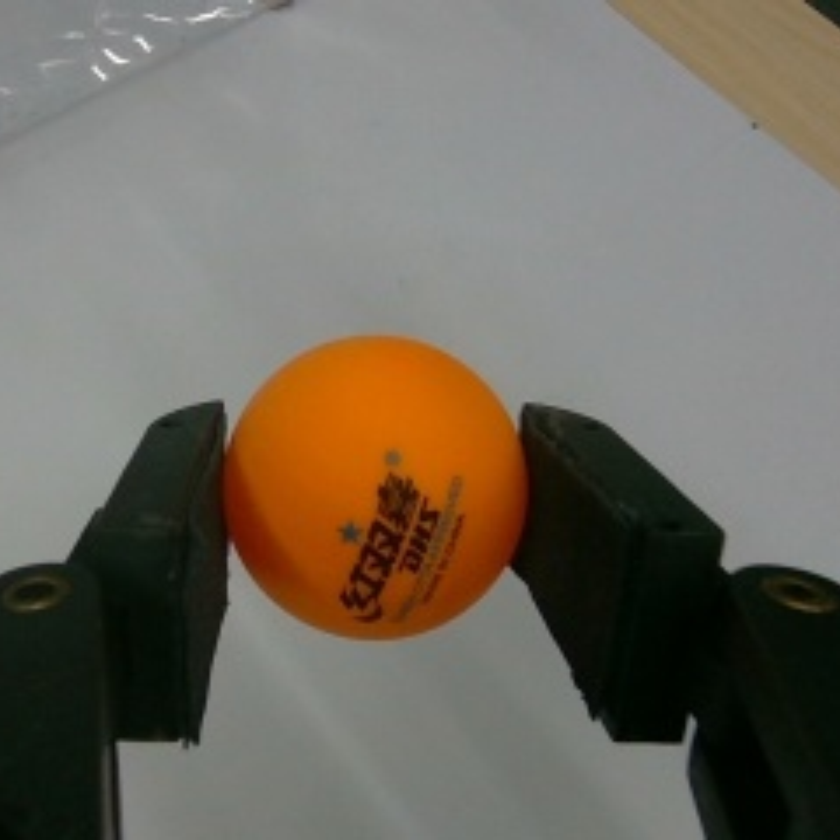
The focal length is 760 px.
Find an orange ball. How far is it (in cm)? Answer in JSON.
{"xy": [376, 474], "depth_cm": 7.4}
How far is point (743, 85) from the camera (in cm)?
29.8
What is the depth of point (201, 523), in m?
0.08
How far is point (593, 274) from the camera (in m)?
0.24
